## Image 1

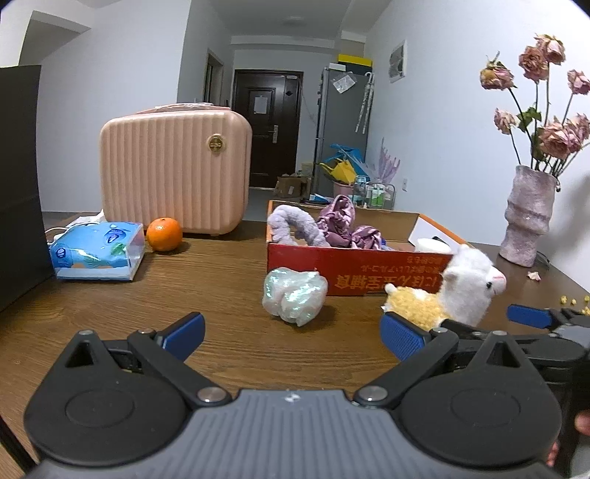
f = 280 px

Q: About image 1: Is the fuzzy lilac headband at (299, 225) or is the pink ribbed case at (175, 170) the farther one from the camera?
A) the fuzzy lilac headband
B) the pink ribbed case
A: B)
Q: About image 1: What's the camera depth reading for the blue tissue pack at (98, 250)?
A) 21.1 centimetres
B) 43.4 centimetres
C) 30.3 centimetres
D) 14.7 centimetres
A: C)
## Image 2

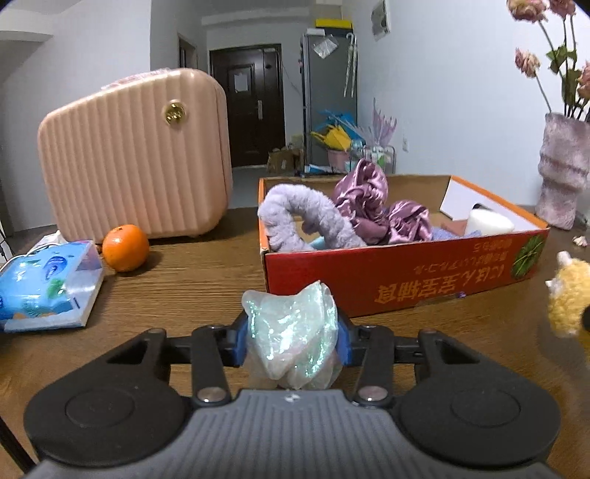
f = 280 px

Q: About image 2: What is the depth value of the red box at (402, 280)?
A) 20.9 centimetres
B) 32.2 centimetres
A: A)
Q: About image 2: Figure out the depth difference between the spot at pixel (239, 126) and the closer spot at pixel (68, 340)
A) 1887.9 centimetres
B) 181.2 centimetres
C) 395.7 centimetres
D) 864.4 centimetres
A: C)
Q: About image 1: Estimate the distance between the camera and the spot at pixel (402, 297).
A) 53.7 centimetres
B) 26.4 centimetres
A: B)
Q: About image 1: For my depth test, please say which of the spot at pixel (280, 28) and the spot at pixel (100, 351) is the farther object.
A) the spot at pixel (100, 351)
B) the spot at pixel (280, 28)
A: B)
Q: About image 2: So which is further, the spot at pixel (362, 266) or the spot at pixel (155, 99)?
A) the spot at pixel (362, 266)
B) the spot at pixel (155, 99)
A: B)
